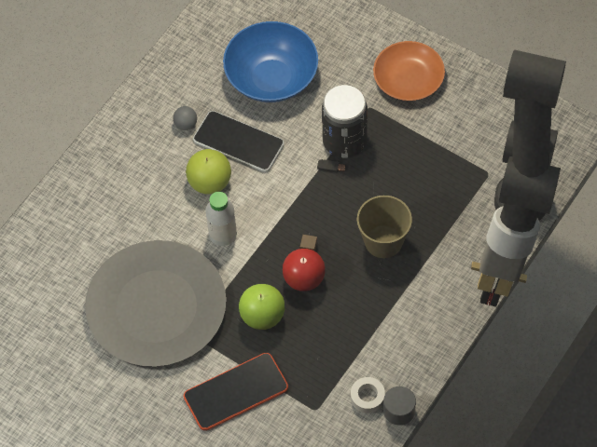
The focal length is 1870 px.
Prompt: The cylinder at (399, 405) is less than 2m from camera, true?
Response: No.

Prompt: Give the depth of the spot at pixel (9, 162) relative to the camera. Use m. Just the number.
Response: 4.02

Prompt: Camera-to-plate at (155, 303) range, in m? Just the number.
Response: 3.13

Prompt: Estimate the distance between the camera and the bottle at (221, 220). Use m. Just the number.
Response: 3.11

